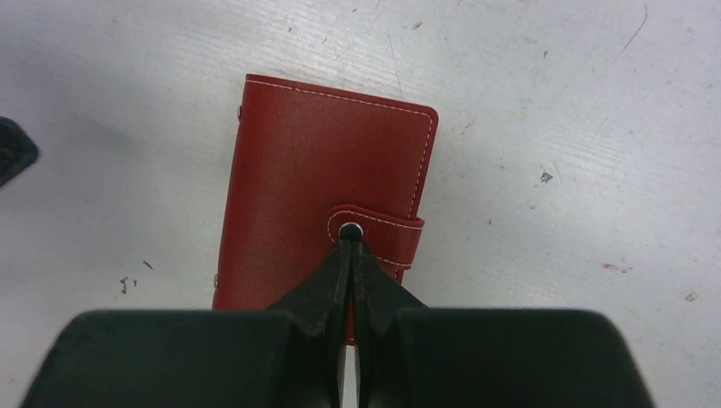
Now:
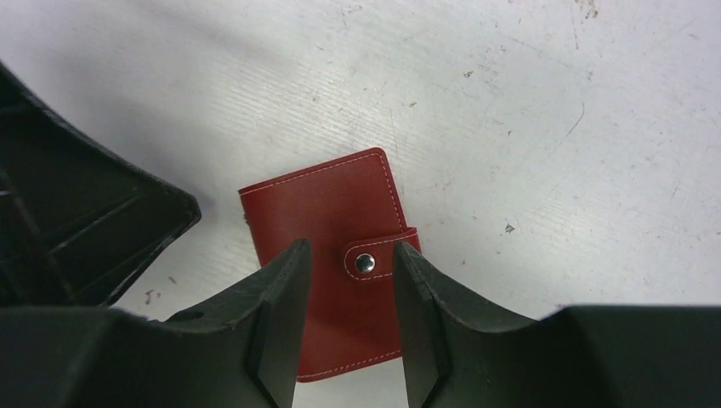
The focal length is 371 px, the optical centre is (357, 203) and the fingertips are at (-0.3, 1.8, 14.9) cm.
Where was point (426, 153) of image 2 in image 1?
[438, 89]
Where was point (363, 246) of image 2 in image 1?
[358, 214]
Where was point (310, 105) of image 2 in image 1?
[286, 38]
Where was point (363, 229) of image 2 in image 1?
[368, 194]
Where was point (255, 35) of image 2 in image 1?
out of view
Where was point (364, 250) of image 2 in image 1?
[357, 219]
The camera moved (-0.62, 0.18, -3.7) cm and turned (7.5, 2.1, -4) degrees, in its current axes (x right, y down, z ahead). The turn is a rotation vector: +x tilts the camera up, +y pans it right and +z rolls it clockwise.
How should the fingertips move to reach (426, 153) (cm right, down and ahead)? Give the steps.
Same point in image 1: (438, 89)
Lens distortion: small
Without the rotation = (438, 89) rotated by (-7.5, -2.1, 4) degrees = (427, 146)
Parallax in y = 146 − 153 = -7 px, too small to triangulate
Depth ≈ 19.9 cm
Right of the camera = (x − centre x) × depth / focal length = (426 − 357) × 19.9 / 371 = 3.7 cm
Down from the camera = (y − centre y) × depth / focal length = (153 − 203) × 19.9 / 371 = -2.7 cm
From the fingertips = (right, down, depth) − fingertips = (3.7, -2.7, 19.9) − (-0.3, 1.8, 14.9) = (4.0, -4.5, 5.0) cm
Would the fingertips close on that exact spot? no
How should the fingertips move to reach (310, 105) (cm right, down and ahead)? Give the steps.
Same point in image 1: (286, 38)
Lens distortion: small
Without the rotation = (286, 38) rotated by (-7.5, -2.1, 4) degrees = (285, 88)
Parallax in x = 285 − 310 = -25 px
Pixels from centre = 285 − 357 = -72 px
Depth = (focal length × move right − pixels from centre × move ahead) / parallax = (371 × (-0.62) − (-72) × (-3.7)) / (-25) = (-230.02 − 266.4) / (-25) = -496.42 / (-25) = 19.9 cm
Right of the camera = (x − centre x) × depth / focal length = (310 − 357) × 19.9 / 371 = -2.5 cm
Down from the camera = (y − centre y) × depth / focal length = (105 − 203) × 19.9 / 371 = -5.3 cm
From the fingertips = (right, down, depth) − fingertips = (-2.5, -5.3, 19.9) − (-0.3, 1.8, 14.9) = (-2.2, -7.1, 5.0) cm
Would the fingertips close on that exact spot? no
